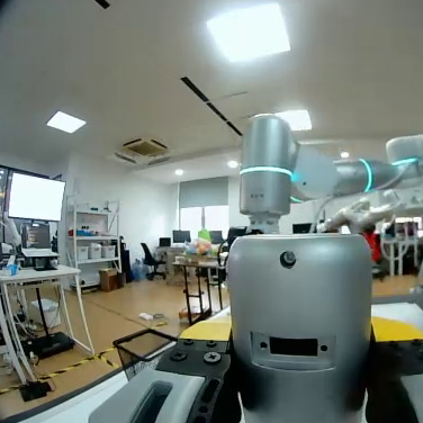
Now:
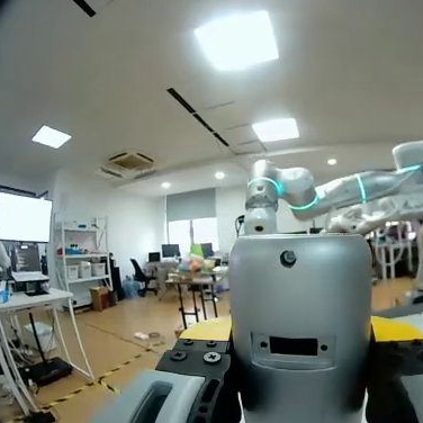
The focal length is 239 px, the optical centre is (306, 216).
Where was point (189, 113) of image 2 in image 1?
[203, 101]
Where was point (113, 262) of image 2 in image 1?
[123, 245]
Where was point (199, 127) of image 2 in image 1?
[213, 116]
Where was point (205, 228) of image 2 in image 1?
[216, 216]
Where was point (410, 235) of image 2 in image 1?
[418, 233]
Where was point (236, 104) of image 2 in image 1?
[249, 94]
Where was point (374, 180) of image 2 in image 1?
moved
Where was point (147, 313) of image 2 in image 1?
[154, 295]
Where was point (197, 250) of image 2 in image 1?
[205, 234]
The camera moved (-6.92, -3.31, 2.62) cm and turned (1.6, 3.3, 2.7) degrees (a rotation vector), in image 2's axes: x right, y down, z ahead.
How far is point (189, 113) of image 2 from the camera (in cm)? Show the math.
Match in image 1: (203, 101)
Lens distortion: too large to triangulate
Depth ≈ 243.8 cm
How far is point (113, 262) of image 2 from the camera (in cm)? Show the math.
Match in image 1: (123, 245)
Lens distortion: too large to triangulate
Depth ≈ 367.8 cm
